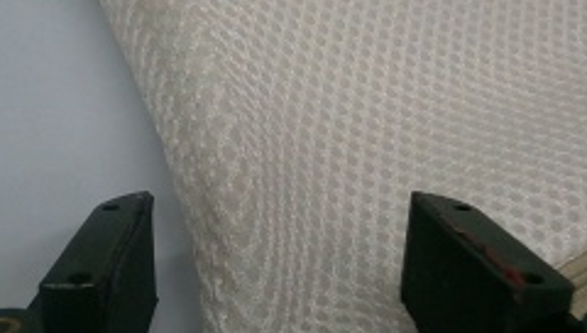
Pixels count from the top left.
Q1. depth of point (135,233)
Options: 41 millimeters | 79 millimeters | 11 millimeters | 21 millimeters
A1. 79 millimeters

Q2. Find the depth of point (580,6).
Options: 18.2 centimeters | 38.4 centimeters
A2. 18.2 centimeters

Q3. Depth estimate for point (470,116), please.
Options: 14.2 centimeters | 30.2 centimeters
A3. 14.2 centimeters

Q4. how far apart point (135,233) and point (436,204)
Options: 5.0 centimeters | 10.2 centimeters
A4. 5.0 centimeters

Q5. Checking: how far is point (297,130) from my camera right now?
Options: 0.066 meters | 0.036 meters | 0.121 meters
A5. 0.121 meters

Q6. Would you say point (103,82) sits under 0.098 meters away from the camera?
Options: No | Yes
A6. No

